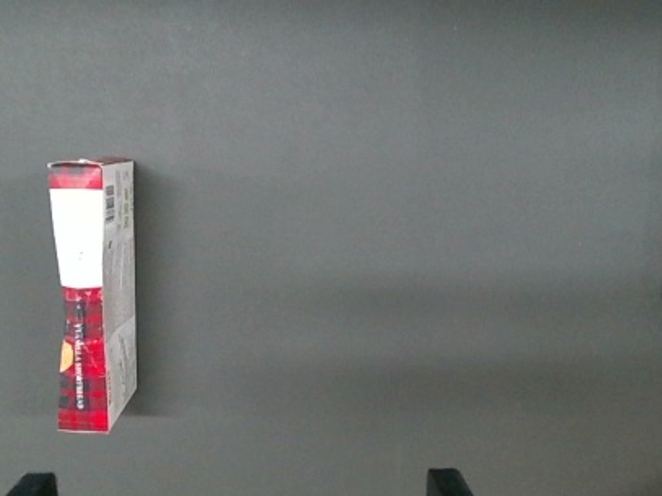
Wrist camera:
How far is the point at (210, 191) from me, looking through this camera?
53.3 cm
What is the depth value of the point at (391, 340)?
56.4 cm
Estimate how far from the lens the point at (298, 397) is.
56.5 cm
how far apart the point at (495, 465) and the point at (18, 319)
45.3 cm
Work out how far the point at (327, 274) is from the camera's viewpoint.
55.2 cm
